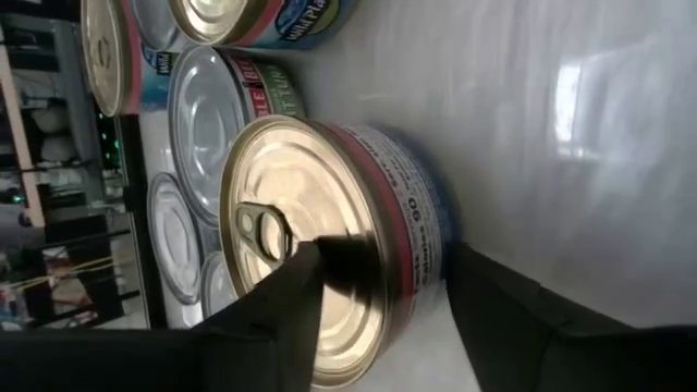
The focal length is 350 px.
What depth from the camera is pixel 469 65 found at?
0.318 feet

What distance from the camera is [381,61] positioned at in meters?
0.12

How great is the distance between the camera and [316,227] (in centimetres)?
9.8

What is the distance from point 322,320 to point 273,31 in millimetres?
102

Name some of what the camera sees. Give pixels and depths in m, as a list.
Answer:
- gold tin (328, 230): 0.095 m

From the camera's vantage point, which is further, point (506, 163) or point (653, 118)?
point (506, 163)

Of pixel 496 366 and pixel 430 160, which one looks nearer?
pixel 496 366

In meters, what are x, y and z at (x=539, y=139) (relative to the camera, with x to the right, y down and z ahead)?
(0.047, -0.015, 0.088)

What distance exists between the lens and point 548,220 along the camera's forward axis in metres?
0.09

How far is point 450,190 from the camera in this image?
10.9 centimetres

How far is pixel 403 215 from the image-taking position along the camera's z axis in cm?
8.9

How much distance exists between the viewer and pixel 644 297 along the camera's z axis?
80 mm

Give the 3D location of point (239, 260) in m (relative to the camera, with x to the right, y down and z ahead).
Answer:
(-0.042, 0.023, 0.132)

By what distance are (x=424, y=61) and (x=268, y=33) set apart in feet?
0.20

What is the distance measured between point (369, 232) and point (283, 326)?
0.03 m

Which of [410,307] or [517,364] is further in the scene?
[410,307]

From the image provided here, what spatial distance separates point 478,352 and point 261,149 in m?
0.08

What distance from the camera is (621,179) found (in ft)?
0.26
